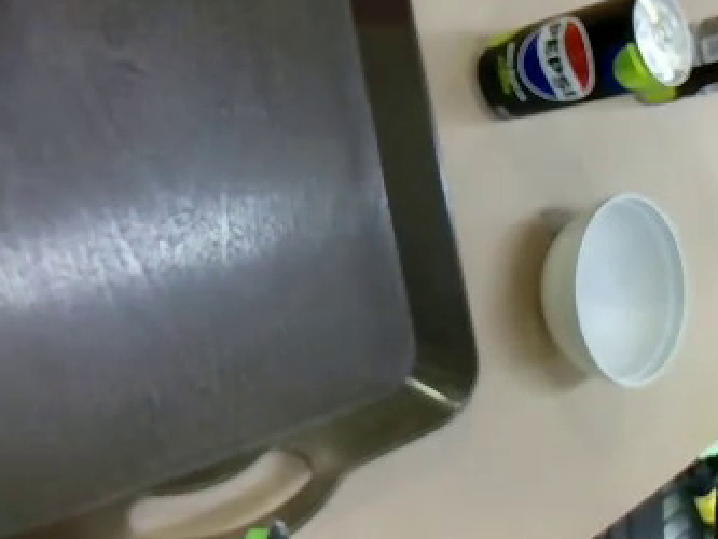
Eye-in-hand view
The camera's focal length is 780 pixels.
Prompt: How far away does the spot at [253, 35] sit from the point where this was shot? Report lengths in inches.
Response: 14.3

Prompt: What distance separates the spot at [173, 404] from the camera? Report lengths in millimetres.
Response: 335

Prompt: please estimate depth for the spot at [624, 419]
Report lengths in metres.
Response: 0.533

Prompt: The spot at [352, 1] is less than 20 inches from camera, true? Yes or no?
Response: Yes

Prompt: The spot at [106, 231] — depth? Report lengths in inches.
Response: 12.5

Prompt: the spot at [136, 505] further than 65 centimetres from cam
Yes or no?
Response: No

